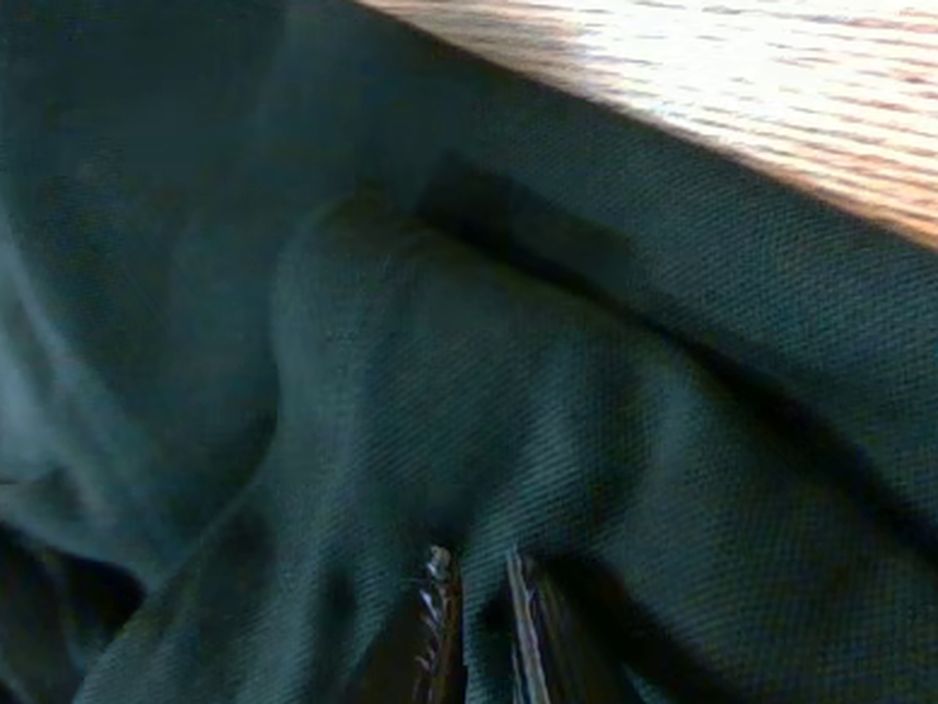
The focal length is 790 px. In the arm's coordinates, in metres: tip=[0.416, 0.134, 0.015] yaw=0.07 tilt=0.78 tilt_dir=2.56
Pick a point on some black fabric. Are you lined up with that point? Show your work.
Black fabric: pixel (360, 309)
Spot straight below the gripper: (602, 541)
Error right in the picture ≈ -0.022 m
Error up in the picture ≈ 0.034 m
Picture right, in the arm's axes = (cos(yaw), sin(yaw)) = (cos(0.07), sin(0.07)) = (0.998, 0.070)
Picture up, in the arm's axes = (-sin(yaw), cos(yaw)) = (-0.070, 0.998)
Move = error right × picture right + error up × picture up = -0.022 × (0.998, 0.070) + 0.034 × (-0.070, 0.998) = (-0.024, 0.032) m
New position = tip + move = (0.416, 0.134) + (-0.024, 0.032) = (0.392, 0.166) m
Length of the move = √((-0.024)² + 0.032²) = 0.040 m
Lined up (within 0.02 m)? 0.040 ≥ 0.02, so no
